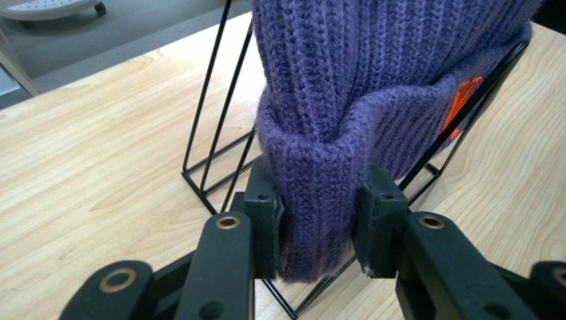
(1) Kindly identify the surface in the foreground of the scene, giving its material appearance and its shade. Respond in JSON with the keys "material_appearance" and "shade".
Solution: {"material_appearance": "wood grain", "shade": "light"}
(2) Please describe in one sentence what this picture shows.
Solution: A black two-fingered gripper is closed around part of a purple ribbed knit item, which rests against a black wire frame on a light wooden surface.
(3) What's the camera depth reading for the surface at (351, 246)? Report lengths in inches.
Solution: Depth: 3.5 inches.
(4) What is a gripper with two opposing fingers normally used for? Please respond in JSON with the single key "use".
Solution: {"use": "grasping and holding objects"}
